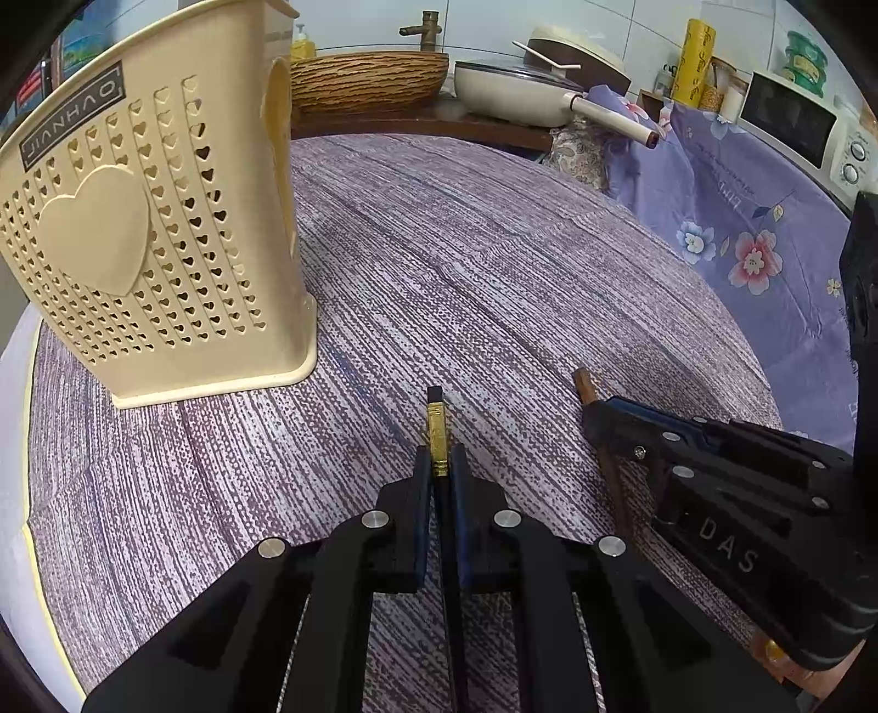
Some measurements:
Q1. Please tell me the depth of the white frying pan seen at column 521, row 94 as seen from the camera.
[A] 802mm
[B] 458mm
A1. [B]

